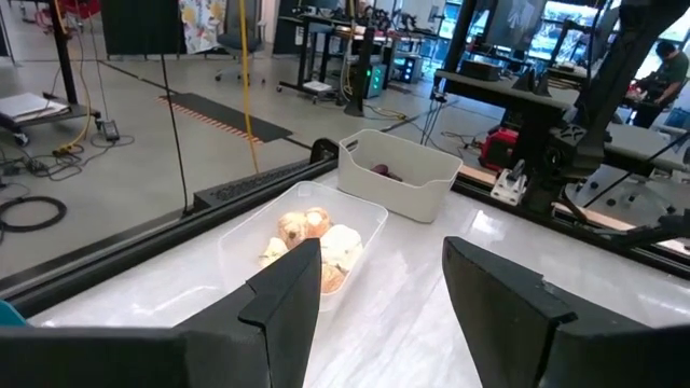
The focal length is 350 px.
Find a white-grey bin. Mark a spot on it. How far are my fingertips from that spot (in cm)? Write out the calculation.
Where the fingertips would meet: at (380, 258), depth ≈ 11.0 cm
White-grey bin: at (425, 166), depth ≈ 65.0 cm
Ahead = object depth − fingertip depth = 65.0 − 11.0 = 54.0 cm
Right of the fingertips ≈ 13.4 cm
Down from the fingertips ≈ -7.6 cm
Straight-line distance = √(ahead² + right² + down²) = √(54.0² + 13.4² + (-7.6)²) = 56.2 cm
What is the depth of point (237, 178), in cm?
237.5
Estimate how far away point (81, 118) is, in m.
2.810
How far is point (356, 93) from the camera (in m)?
3.908
